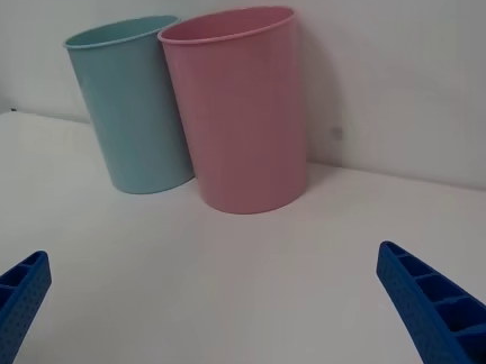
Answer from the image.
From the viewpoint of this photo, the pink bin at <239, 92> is 47.3 cm away.
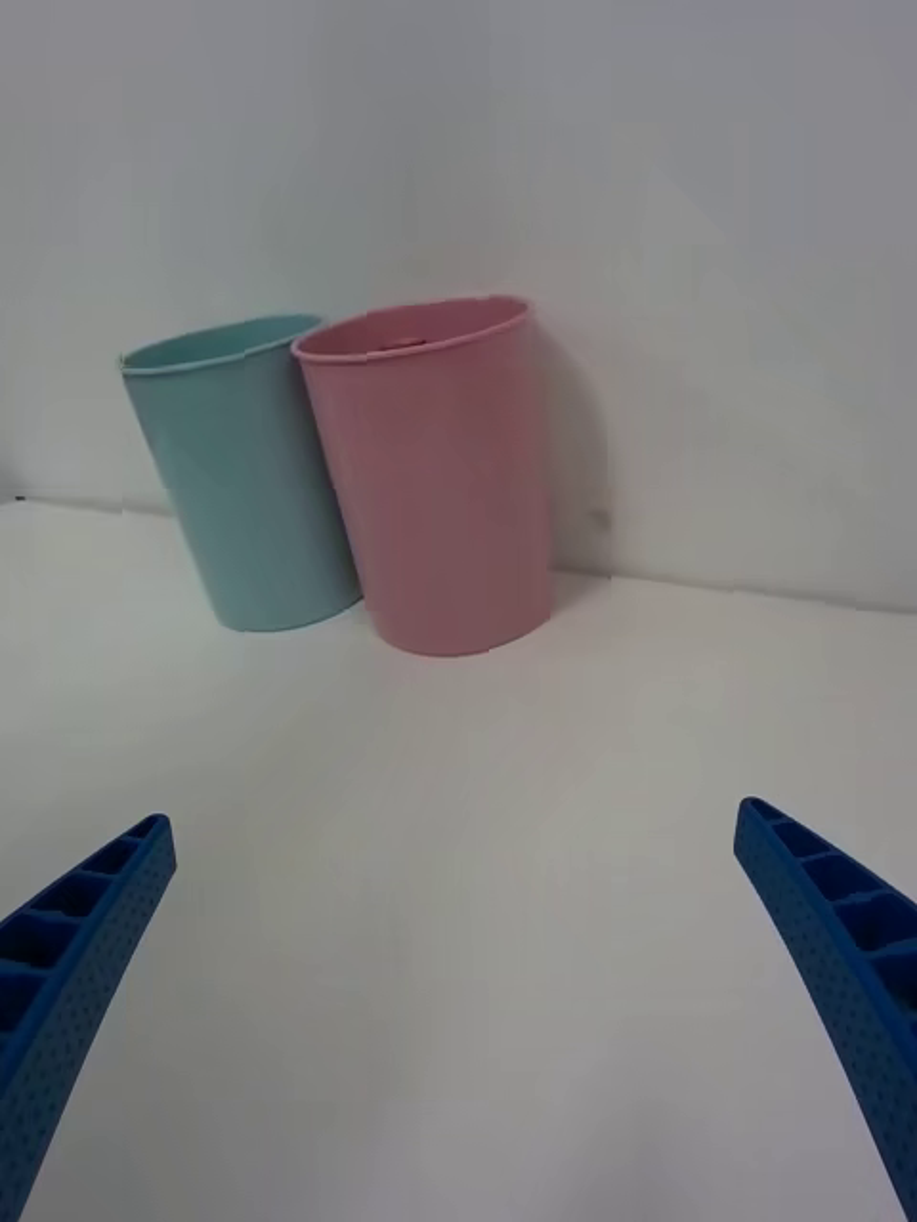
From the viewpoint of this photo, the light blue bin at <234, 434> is 53.0 cm away.
